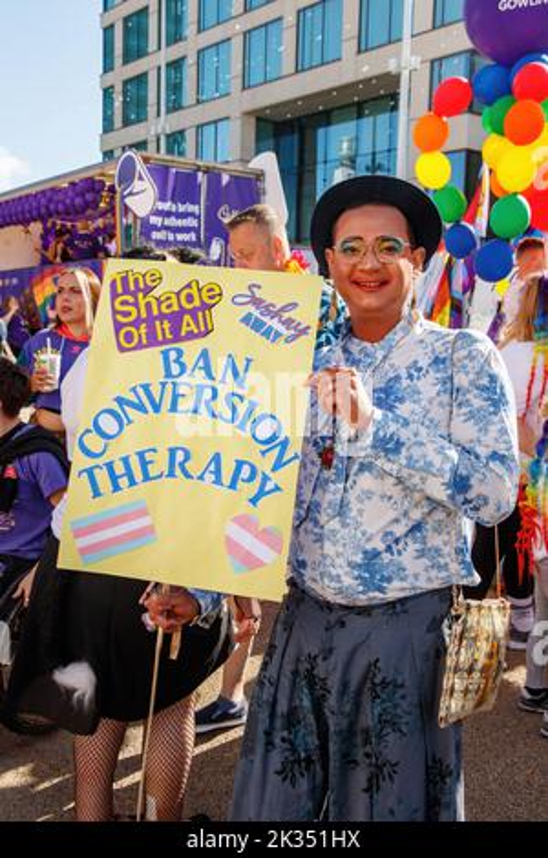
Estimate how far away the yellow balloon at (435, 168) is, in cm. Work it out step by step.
Edge pixels: (432, 151), (432, 190)
Real span ~ 27.0 cm
Apparent span = 190 - 151 = 39 px
Focal length ~ 820 px
Depth = focal length * real span / apparent span = 820 * 27.0 / 39 = 567.7 cm
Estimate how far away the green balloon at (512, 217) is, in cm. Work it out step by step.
Edge pixels: (510, 194), (510, 240)
Real span ~ 28.2 cm
Apparent span = 240 - 194 = 46 px
Depth = focal length * real span / apparent span = 820 * 28.2 / 46 = 502.7 cm
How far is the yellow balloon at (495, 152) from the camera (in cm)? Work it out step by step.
Edge pixels: (503, 136), (484, 162)
Real span ~ 20.0 cm
Apparent span = sqrt((503 - 484)**2 + (162 - 136)**2) = 32 px
Depth = focal length * real span / apparent span = 820 * 20.0 / 32 = 512.5 cm
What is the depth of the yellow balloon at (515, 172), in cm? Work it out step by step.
Edge pixels: (514, 145), (514, 193)
Real span ~ 28.3 cm
Apparent span = 193 - 145 = 48 px
Depth = focal length * real span / apparent span = 820 * 28.3 / 48 = 483.5 cm
